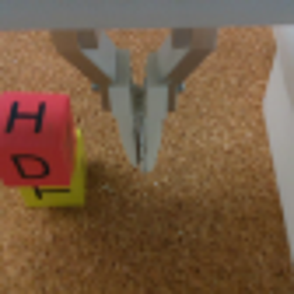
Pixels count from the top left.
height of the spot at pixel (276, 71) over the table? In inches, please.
1.7
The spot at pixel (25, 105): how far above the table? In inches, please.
2.7
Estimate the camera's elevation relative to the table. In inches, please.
7.9
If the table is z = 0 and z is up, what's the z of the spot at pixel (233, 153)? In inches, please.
0.0
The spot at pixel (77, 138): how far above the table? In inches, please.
1.3
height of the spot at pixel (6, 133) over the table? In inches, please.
2.7
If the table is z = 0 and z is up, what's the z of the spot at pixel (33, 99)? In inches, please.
2.7
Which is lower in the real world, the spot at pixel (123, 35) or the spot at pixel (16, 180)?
spot at pixel (123, 35)
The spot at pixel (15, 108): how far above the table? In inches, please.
2.7
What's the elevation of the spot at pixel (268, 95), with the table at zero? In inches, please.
0.7
